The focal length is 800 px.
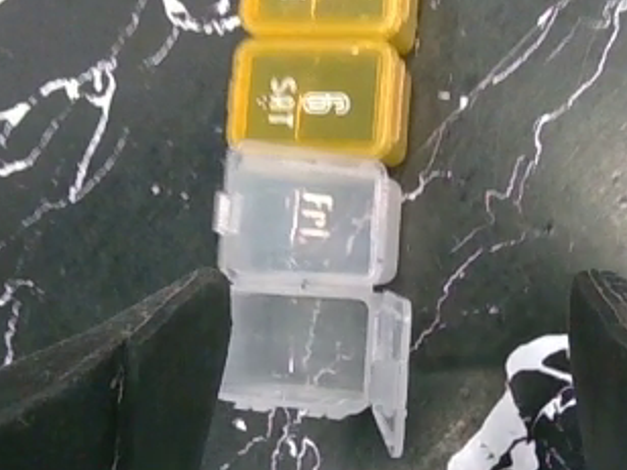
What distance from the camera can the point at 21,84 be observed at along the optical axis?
0.813 ft

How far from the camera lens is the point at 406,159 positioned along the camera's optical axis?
20.4cm

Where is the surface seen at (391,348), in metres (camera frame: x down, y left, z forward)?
(0.027, -0.019, 0.192)

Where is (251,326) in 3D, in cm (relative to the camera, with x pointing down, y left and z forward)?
(2.3, 1.5, 21.3)

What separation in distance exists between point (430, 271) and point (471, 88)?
4.7cm

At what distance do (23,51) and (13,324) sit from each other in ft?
0.260

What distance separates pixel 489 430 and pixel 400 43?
9.6 cm

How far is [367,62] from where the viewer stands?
18.4 cm

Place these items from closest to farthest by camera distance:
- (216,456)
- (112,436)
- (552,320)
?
(112,436)
(552,320)
(216,456)

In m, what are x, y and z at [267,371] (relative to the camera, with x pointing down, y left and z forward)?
(0.035, 0.011, 0.211)

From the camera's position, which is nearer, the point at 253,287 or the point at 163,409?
the point at 163,409

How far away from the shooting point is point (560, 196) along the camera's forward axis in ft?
0.619

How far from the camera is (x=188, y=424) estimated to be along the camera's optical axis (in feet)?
0.426

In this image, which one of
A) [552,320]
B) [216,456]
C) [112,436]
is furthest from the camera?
[216,456]

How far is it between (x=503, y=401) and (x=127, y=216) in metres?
0.114

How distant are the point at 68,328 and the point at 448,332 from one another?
0.353ft

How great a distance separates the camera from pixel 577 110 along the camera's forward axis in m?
0.188

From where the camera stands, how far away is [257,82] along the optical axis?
193 millimetres

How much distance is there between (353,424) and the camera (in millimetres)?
204

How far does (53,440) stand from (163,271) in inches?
5.61

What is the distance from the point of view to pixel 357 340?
0.668 feet

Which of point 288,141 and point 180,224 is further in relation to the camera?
point 180,224

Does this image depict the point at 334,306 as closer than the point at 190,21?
Yes
